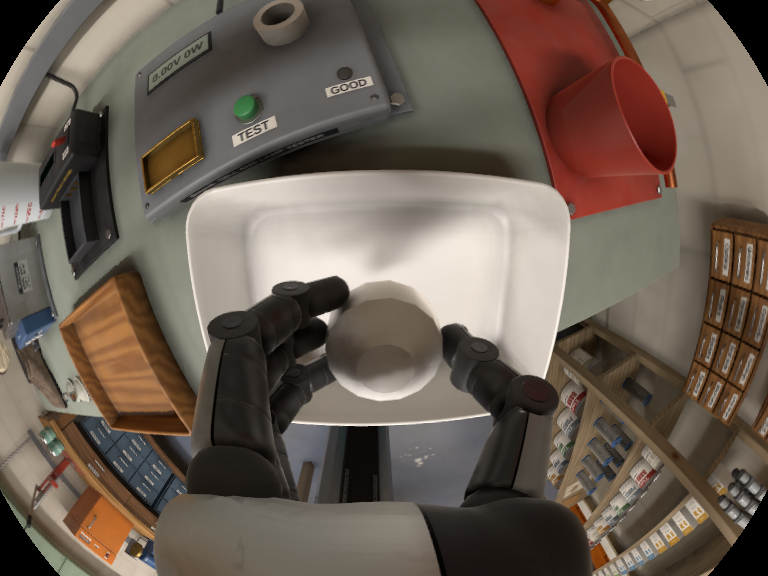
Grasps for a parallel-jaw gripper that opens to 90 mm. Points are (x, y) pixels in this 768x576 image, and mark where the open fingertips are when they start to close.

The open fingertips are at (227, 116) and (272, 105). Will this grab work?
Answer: Yes

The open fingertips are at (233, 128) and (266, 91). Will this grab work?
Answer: Yes

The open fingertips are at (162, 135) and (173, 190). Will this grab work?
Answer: Yes

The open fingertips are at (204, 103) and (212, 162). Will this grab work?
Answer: No

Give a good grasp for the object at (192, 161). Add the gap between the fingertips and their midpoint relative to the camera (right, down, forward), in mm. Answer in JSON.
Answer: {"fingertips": [[167, 127], [176, 193]], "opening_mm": 78, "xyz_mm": [-211, -128, 176]}

